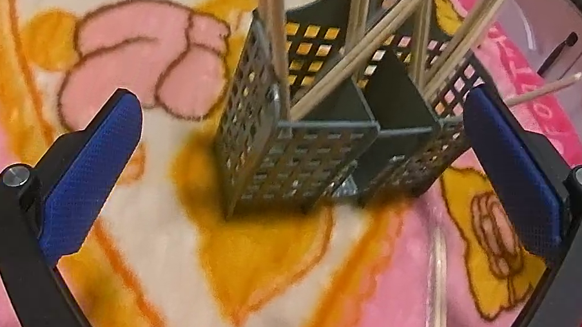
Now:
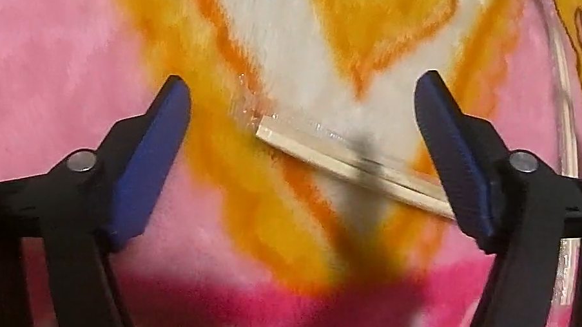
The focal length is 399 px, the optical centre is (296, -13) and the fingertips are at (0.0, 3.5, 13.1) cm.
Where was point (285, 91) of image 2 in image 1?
out of view
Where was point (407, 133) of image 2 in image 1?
out of view
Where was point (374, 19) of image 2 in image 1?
[250, 274]
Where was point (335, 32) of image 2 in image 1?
[219, 289]
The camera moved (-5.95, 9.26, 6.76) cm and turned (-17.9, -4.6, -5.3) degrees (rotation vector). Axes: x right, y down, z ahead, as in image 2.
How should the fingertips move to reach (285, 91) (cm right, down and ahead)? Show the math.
In image 1: out of view, so can't triangulate
Depth by eye ≈ 14.1 cm
Right of the camera = (x − centre x) × depth ÷ focal length = (285 − 296) × 14.1 ÷ 399 = -0.4 cm
Down from the camera = (y − centre y) × depth ÷ focal length = (91 − (-13)) × 14.1 ÷ 399 = 3.7 cm
From the fingertips = (right, down, depth) − fingertips = (-0.4, 3.7, 14.1) − (0.0, 3.5, 13.1) = (-0.4, 0.2, 1.0) cm
Between the fingers? maybe
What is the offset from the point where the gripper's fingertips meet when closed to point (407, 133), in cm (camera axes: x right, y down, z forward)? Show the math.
In image 1: out of view, so can't triangulate
Depth by eye ≈ 15.0 cm
Right of the camera ≈ 4.5 cm
Down from the camera ≈ 6.0 cm
From the fingertips = (right, down, depth) − fingertips = (4.5, 6.0, 15.0) − (0.0, 3.5, 13.1) = (4.5, 2.5, 1.9) cm
Between the fingers? no
